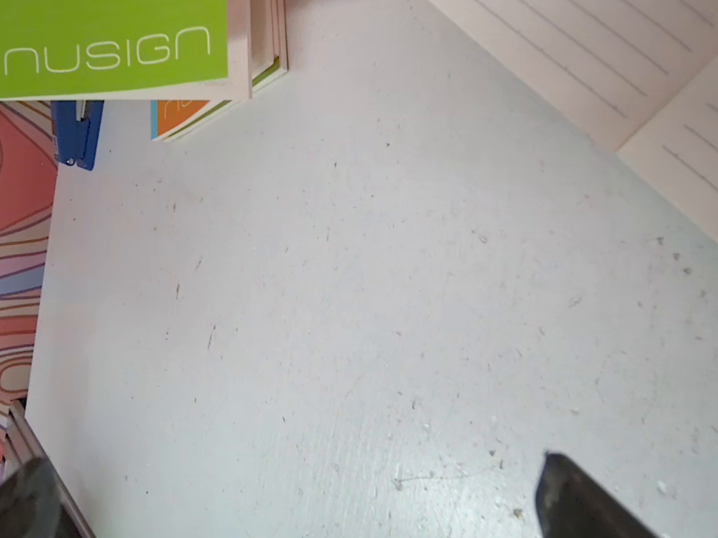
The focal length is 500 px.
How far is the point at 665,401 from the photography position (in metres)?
0.183

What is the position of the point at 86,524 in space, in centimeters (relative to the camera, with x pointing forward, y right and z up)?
(46.8, -25.8, -22.1)

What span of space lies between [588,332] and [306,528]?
0.596 feet

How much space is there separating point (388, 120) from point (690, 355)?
0.154 m

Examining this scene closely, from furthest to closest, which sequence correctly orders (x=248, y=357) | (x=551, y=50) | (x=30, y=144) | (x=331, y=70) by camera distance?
(x=30, y=144), (x=248, y=357), (x=331, y=70), (x=551, y=50)

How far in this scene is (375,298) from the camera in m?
0.258

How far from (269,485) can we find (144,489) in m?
0.159

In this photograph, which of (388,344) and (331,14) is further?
(331,14)

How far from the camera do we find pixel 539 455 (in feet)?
0.683

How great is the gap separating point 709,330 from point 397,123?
0.485 ft

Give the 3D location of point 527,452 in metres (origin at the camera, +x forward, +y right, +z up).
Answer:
(0.211, 0.064, -0.065)

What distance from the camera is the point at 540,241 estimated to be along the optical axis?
0.207 meters

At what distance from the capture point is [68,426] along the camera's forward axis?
20.09 inches

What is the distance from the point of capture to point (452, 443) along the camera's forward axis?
23.1cm

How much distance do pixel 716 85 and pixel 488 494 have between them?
0.163 metres

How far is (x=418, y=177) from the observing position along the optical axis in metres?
0.243

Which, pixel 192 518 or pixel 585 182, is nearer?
pixel 585 182

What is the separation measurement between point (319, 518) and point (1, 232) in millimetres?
562

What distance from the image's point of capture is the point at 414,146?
0.244m

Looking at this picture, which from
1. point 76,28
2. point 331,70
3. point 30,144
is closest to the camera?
point 76,28

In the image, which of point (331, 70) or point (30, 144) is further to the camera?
point (30, 144)

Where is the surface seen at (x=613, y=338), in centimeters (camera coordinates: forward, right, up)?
(19.2, 8.9, -2.1)

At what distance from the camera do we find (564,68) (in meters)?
0.193
